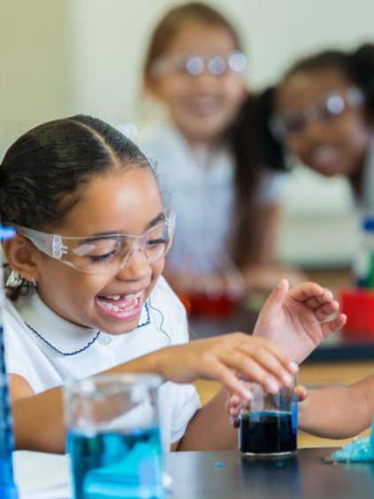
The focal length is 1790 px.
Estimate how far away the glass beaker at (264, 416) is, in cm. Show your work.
Edges: (258, 385), (258, 456)
Actual span ≈ 6.2 cm
Span in the image = 456 - 385 = 71 px
Distance = focal length × actual span / span in the image = 1790 × 6.2 / 71 = 156.3 cm
